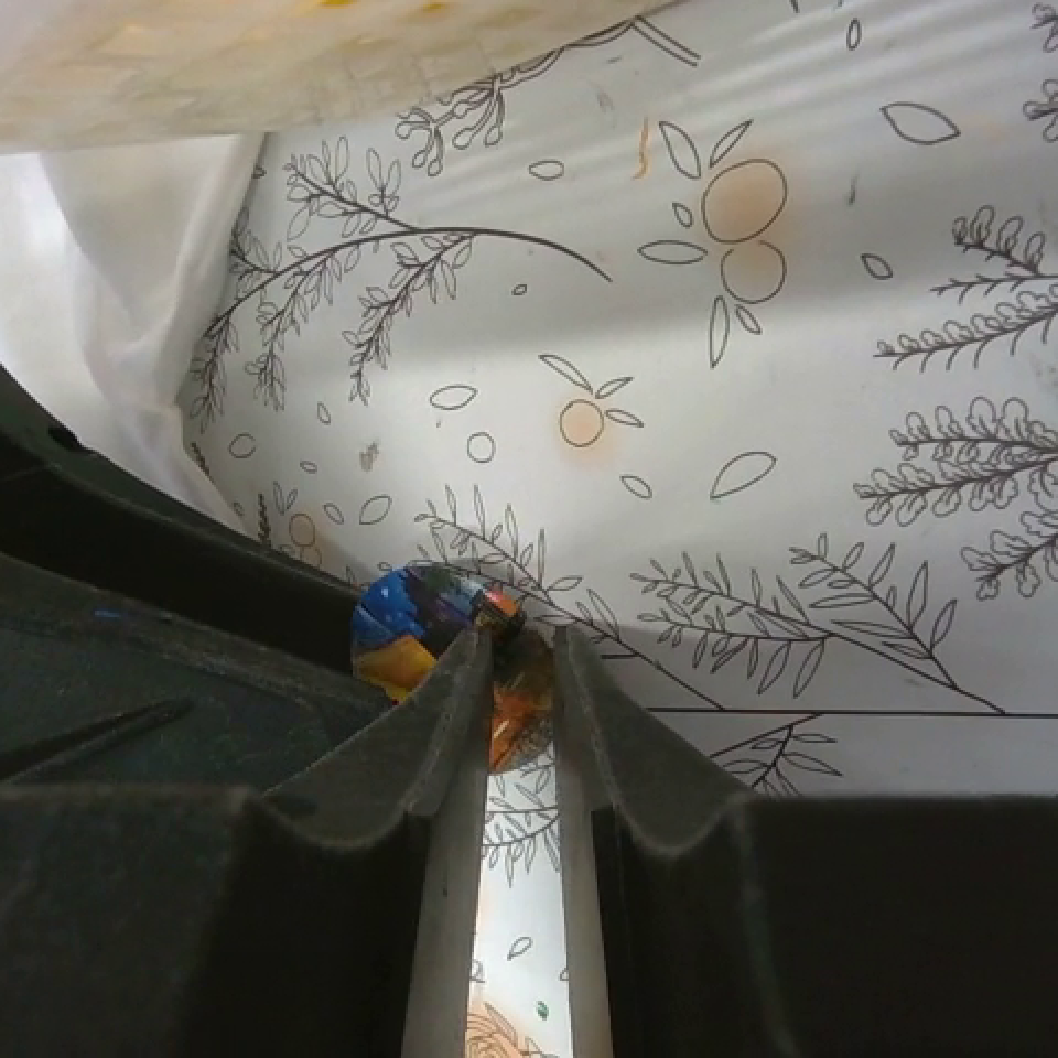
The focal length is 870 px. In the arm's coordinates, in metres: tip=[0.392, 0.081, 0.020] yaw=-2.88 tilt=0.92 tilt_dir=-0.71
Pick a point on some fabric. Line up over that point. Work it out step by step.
Fabric: pixel (781, 336)
Going straight down, the gripper lands at: (540, 643)
Offset right in the picture ≈ 0.041 m
Offset up in the picture ≈ 0.051 m
Picture right, in the arm's axes = (cos(yaw), sin(yaw)) = (cos(-2.88), sin(-2.88)) = (-0.966, -0.259)
Picture up, in the arm's axes = (-sin(yaw), cos(yaw)) = (0.259, -0.966)
Move = offset right × picture right + offset up × picture up = 0.041 × (-0.966, -0.259) + 0.051 × (0.259, -0.966) = (-0.026, -0.060) m
Target = tip + move = (0.392, 0.081) + (-0.026, -0.060) = (0.366, 0.021) m
Distance to move = √((-0.026)² + (-0.060)²) = 0.065 m
Lined up before moving (within 0.02 m)? 0.065 ≥ 0.02, so no
